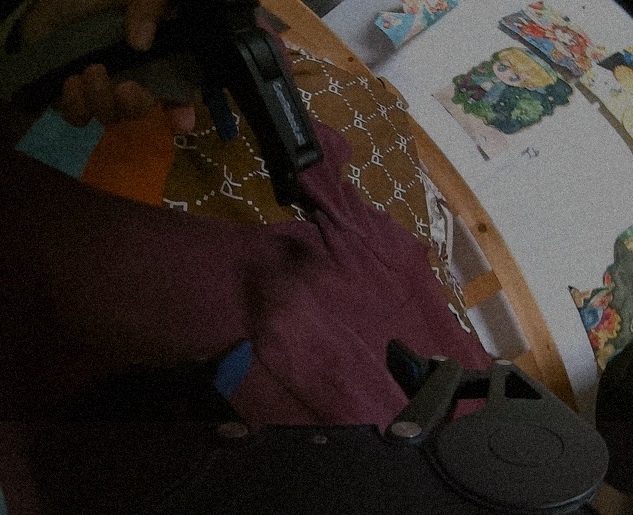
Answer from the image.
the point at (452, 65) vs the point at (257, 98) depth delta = 19.1 inches
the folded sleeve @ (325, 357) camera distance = 9.0 inches
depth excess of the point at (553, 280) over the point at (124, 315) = 14.5 inches
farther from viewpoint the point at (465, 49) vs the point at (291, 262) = The point at (465, 49)
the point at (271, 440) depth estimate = 2.1 inches
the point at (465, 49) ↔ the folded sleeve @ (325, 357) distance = 35.3 inches
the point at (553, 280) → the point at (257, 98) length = 25.8 inches
